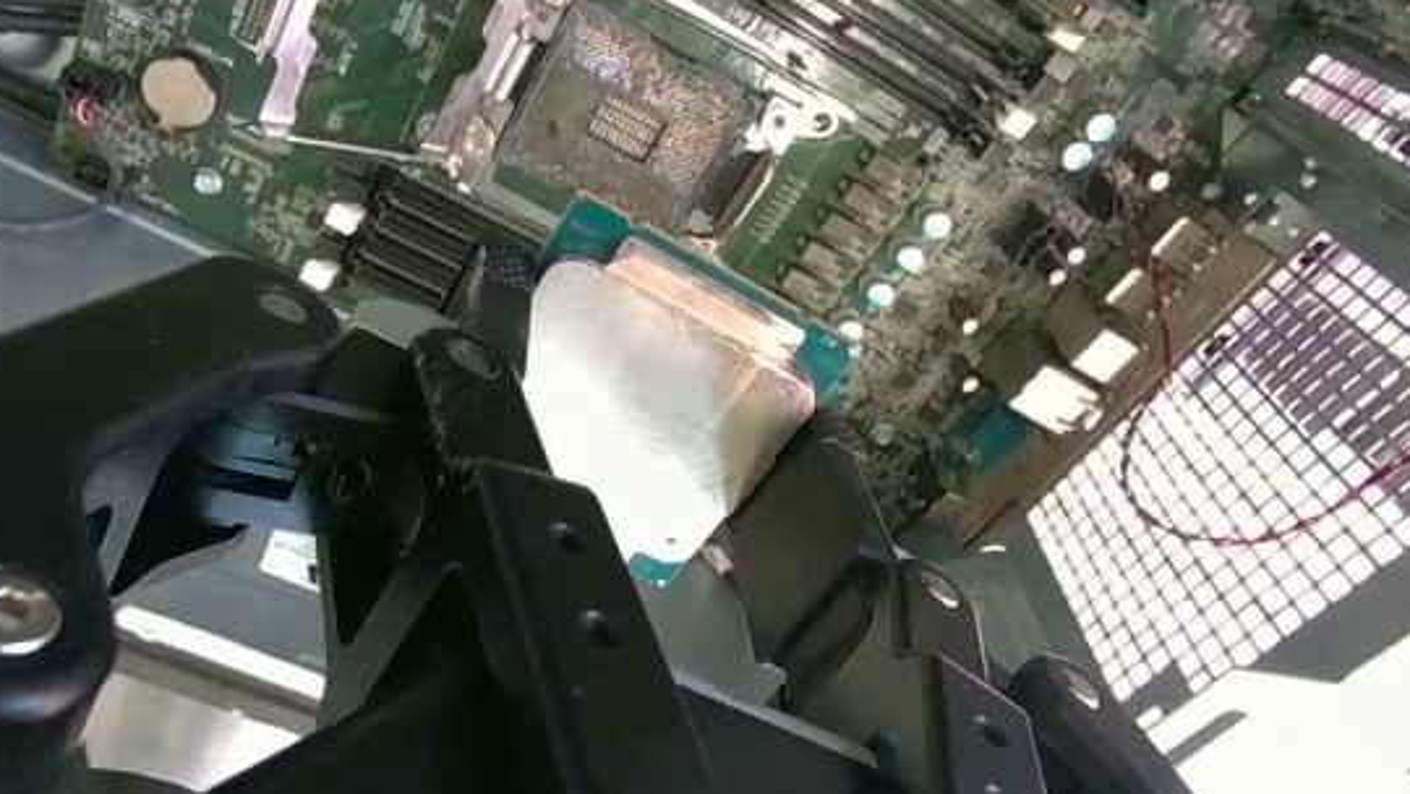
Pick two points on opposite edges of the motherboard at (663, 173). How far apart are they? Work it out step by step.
True size ≈ 31.4 cm
Opposite edges: (131, 173), (1223, 173)
Size in the image = 1223 − 131 = 1092 px
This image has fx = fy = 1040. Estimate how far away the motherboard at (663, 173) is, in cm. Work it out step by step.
Distance = focal length × true size / size in the image = 1040 × 31.4 / 1092 = 29.9 cm
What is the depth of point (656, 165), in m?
0.294
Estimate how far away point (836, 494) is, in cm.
13.4
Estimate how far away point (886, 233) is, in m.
0.308
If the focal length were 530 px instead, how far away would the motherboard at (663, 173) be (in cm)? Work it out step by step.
Distance = focal length × true size / size in the image = 530 × 31.4 / 1092 = 15.2 cm
